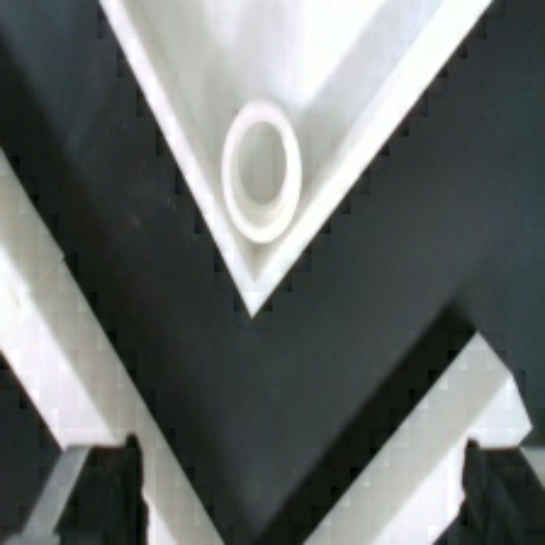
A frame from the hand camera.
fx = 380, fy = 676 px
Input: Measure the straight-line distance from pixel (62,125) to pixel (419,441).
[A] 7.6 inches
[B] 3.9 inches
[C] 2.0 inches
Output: A
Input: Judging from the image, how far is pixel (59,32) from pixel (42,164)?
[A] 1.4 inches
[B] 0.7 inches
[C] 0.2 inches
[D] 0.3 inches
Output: A
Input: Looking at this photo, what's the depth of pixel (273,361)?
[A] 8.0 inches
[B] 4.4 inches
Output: A
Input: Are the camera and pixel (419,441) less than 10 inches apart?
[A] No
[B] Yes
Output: B
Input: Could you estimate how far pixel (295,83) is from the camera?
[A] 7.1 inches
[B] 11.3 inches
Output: A
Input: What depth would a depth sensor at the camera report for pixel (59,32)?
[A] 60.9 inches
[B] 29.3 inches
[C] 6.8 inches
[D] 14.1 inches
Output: C
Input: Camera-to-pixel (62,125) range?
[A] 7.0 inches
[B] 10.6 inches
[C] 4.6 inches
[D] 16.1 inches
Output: A
